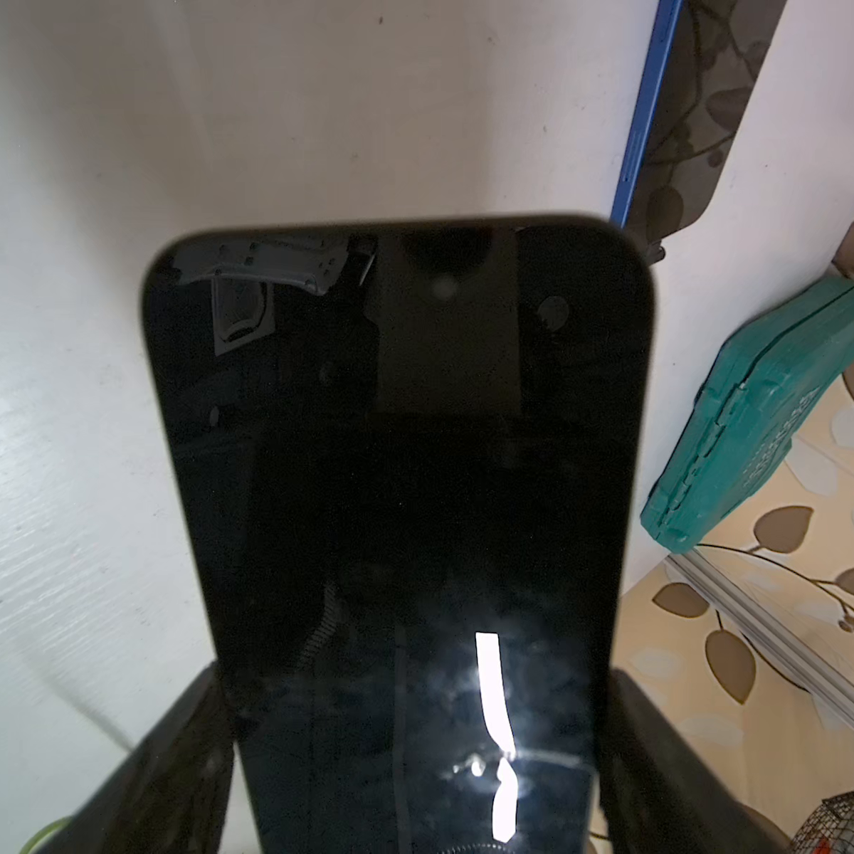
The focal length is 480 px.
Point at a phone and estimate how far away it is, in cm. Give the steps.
Location: (401, 481)
Endpoints: (188, 534), (627, 534)
Size in the image = 627 − 188 = 439 px
Actual size ≈ 7.2 cm
Depth = focal length × actual size ÷ size in the image = 480 × 7.2 ÷ 439 = 7.9 cm
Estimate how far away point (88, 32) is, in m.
0.090
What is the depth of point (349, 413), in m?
0.073
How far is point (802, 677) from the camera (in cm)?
70.2
